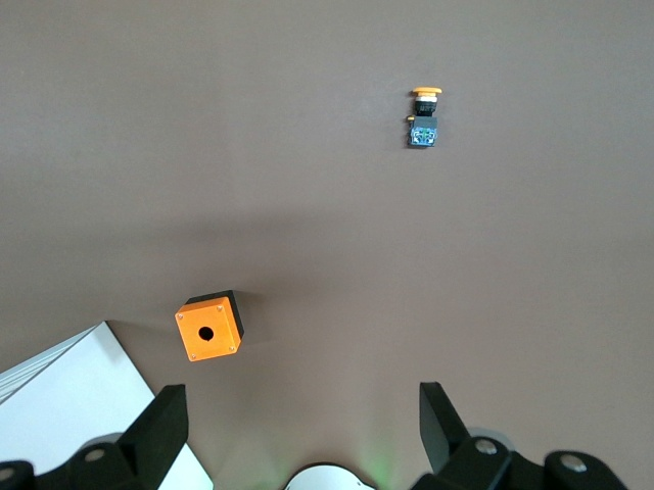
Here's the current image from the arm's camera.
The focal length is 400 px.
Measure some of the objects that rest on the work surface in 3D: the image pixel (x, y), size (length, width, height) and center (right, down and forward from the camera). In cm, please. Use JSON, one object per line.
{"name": "orange black cube", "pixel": [209, 326], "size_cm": [8.4, 8.0, 6.2], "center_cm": [-16.9, 11.5, 59.3]}

